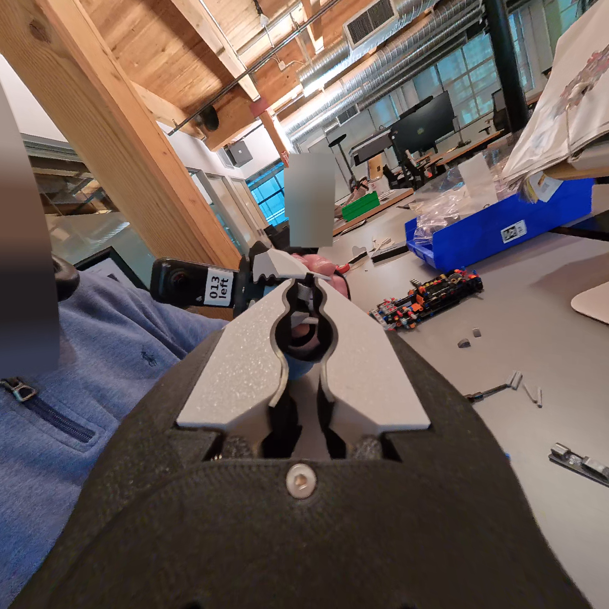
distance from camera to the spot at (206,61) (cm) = 362
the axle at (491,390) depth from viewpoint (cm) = 28
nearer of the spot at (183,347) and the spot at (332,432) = spot at (332,432)
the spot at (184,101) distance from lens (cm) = 414
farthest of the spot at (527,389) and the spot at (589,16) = spot at (589,16)
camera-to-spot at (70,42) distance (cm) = 59
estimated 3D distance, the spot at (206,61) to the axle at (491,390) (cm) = 513
